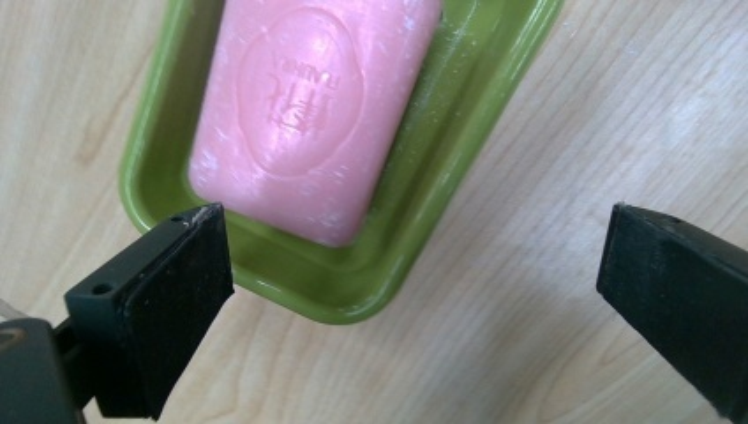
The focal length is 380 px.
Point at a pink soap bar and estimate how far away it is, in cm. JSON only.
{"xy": [318, 59], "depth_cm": 9.3}
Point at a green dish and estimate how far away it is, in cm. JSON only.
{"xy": [334, 285], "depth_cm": 13.2}
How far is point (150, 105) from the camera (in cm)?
10.7
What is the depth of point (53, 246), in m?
0.165
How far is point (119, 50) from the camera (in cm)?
13.8
